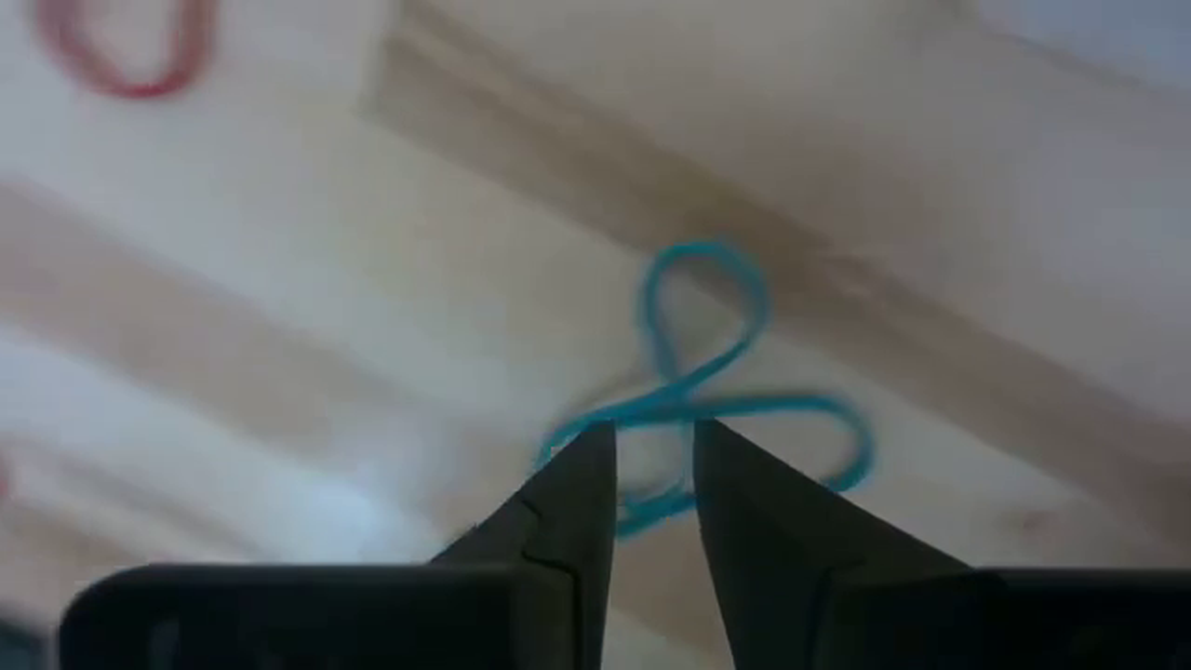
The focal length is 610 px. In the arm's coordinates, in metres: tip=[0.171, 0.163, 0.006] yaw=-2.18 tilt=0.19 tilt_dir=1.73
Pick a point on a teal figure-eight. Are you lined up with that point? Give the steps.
Teal figure-eight: pixel (741, 408)
Going straight down, the gripper lands at: (661, 380)
Gap right in the image ≈ 0.017 m
Gap up in the image ≈ -0.005 m
Image right, in the arm's axes = (cos(yaw), sin(yaw)) = (cos(-2.18), sin(-2.18)) = (-0.572, -0.820)
Image up, in the arm's axes = (-sin(yaw), cos(yaw)) = (0.820, -0.572)
Move = gap right · image right + gap up · image up = 0.017 · (-0.572, -0.820) + (-0.005) · (0.820, -0.572) = (-0.014, -0.011) m
New position = tip + move = (0.171, 0.163) + (-0.014, -0.011) = (0.157, 0.152) m
Length of the move = √((-0.014)² + (-0.011)²) = 0.018 m
Lined up (within 0.02 m)? 0.018 < 0.02, so yes
